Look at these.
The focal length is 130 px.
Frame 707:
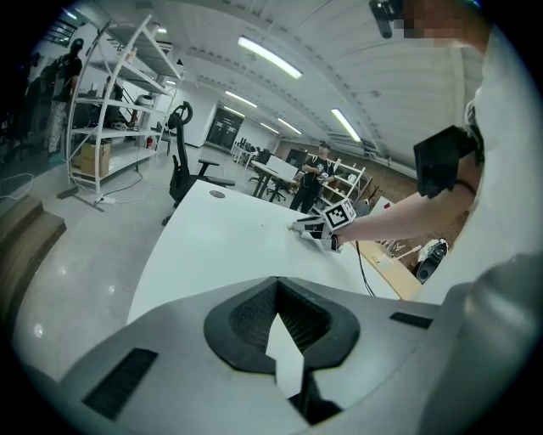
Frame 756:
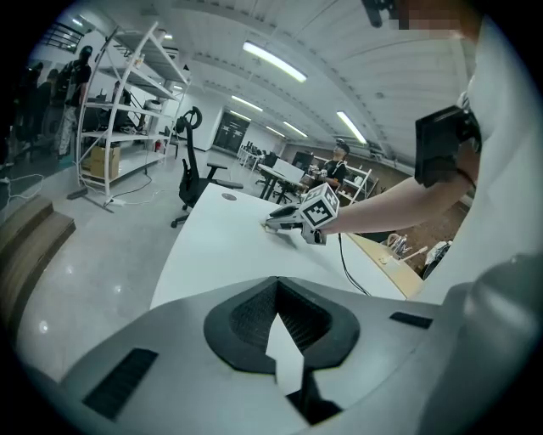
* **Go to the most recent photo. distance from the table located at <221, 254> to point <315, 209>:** 22 cm
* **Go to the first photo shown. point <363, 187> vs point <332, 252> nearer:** Point <332, 252>
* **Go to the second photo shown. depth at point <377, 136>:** 234 cm
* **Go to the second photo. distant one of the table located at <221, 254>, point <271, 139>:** Point <271, 139>
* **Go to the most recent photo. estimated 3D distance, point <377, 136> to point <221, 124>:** 673 cm
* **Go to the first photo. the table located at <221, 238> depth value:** 27 cm
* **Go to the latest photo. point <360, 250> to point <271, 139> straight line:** 675 cm
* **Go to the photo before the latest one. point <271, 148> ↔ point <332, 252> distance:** 667 cm
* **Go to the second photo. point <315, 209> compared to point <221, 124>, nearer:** Point <315, 209>
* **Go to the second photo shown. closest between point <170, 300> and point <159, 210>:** Point <170, 300>
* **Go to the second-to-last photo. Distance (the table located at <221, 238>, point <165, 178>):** 249 cm
